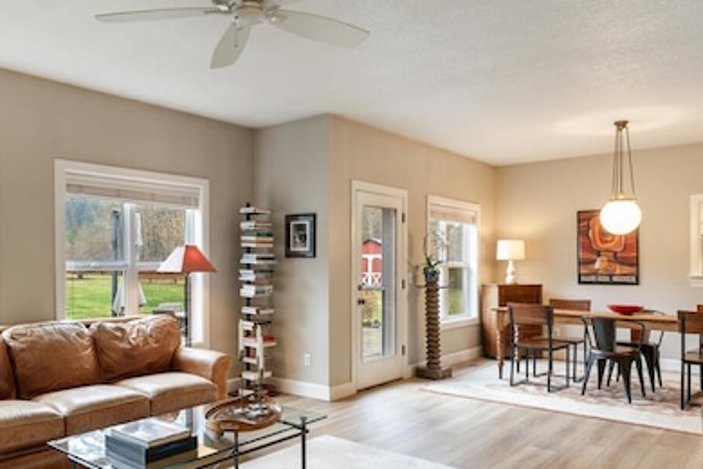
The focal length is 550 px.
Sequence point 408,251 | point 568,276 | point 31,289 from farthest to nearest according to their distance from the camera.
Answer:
point 568,276 → point 408,251 → point 31,289

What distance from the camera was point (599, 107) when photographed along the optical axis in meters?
5.32

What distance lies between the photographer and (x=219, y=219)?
5.30 metres

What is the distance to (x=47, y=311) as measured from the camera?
388 centimetres

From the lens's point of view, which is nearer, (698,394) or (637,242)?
(698,394)

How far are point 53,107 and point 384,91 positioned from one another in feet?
8.49

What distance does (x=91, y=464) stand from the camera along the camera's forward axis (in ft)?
7.31

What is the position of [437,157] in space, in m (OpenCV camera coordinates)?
(0.99, -0.91, 6.96)

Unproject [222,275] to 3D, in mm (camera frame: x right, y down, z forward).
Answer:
(-1287, 403, 5316)

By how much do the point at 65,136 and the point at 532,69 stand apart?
11.5ft

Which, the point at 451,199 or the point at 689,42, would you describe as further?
the point at 451,199

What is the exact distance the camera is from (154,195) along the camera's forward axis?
4.74 metres

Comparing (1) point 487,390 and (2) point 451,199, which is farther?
(2) point 451,199

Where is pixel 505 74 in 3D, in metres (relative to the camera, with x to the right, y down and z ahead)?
(1.10, -1.16, 4.35)

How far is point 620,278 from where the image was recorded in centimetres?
739

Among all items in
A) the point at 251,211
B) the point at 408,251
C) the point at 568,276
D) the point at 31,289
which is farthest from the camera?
the point at 568,276

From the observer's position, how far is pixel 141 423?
2.58 meters

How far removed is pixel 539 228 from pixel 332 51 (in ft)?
16.9

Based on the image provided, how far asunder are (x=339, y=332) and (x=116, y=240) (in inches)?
87.2

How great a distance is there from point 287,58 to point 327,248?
1.90m

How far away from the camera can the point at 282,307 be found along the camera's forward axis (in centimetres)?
541

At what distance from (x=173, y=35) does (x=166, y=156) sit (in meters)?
1.74

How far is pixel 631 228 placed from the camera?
5919 millimetres
